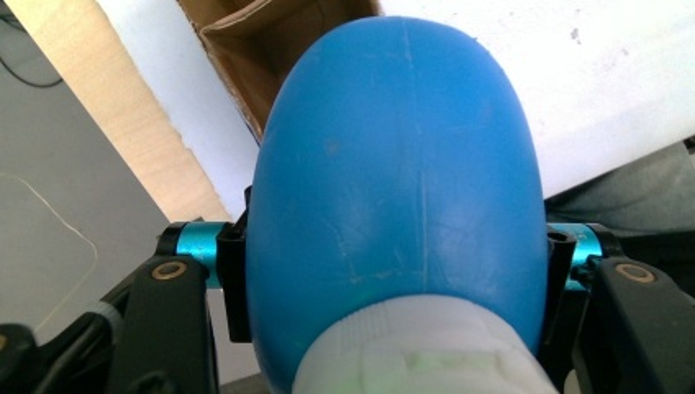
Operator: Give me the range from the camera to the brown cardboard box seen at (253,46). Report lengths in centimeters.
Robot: 31.7 cm.
